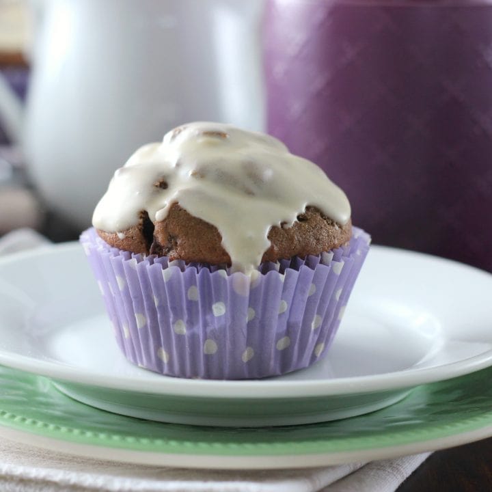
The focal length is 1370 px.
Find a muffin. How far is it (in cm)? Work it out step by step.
Pixel: (224, 255)
Edges: (93, 219), (349, 290)
Span in pixels = sqrt((349 - 93)^2 + (290 - 219)^2) = 266 px
Real span ≈ 6.5 cm
Distance from the camera = focal length * real span / span in pixels = 1370 * 6.5 / 266 = 33.5 cm
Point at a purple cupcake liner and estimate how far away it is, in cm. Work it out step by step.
Pixel: (224, 309)
Edges: (107, 309), (343, 309)
Span in pixels = 343 - 107 = 236 px
Real span ≈ 5.8 cm
Distance from the camera = focal length * real span / span in pixels = 1370 * 5.8 / 236 = 33.7 cm
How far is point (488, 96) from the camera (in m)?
0.417
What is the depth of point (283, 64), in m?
0.440
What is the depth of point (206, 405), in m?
0.297
